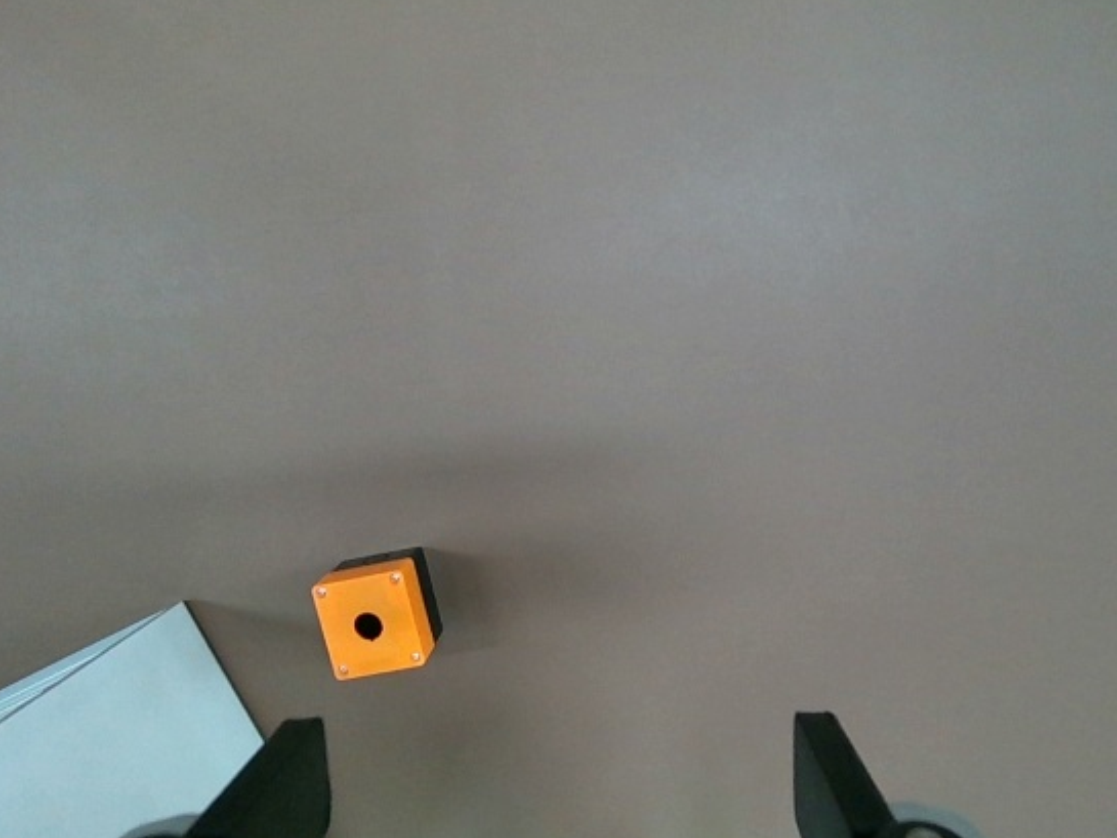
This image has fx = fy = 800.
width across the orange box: 8.6 cm
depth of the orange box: 60.0 cm
